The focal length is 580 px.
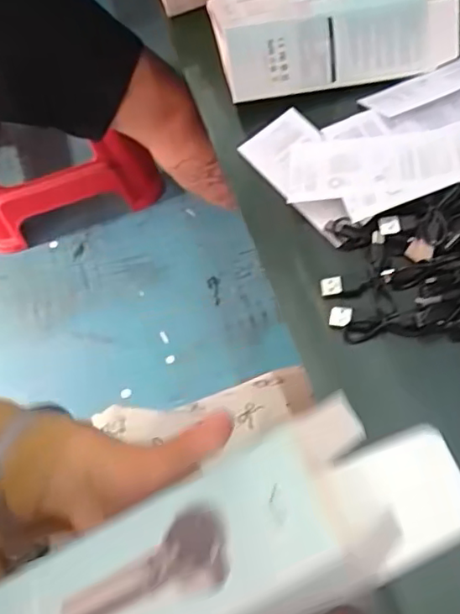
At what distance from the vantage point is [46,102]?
95.6 centimetres

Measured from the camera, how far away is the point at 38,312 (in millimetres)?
1309

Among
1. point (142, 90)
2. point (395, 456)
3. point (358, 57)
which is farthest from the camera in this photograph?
point (142, 90)

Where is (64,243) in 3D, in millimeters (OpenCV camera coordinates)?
(-356, -148, 1369)

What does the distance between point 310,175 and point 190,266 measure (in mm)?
887

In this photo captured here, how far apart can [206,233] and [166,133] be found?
1.174 feet

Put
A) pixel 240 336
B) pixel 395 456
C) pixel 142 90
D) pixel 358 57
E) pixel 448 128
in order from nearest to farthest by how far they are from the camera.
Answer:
pixel 395 456 < pixel 448 128 < pixel 358 57 < pixel 142 90 < pixel 240 336

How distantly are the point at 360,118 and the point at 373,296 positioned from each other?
0.475ft

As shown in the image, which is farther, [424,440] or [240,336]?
[240,336]

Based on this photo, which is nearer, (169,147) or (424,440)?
(424,440)

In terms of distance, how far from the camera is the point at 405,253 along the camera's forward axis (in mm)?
380

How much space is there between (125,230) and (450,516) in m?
1.14

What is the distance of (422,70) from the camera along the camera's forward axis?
0.45 m

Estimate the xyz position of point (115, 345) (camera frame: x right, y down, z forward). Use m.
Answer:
(-0.220, 0.073, 1.236)

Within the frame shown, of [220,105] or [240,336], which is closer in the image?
[220,105]

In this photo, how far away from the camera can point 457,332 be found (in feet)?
1.14

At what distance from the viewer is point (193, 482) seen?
0.895ft

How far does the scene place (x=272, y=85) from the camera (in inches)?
17.43

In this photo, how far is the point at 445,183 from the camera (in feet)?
1.19

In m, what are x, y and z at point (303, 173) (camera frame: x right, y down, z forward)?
(0.054, -0.097, 0.409)

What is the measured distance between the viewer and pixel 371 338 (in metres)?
0.36

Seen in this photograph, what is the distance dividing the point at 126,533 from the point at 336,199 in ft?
0.79

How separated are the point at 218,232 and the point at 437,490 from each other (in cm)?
103.6
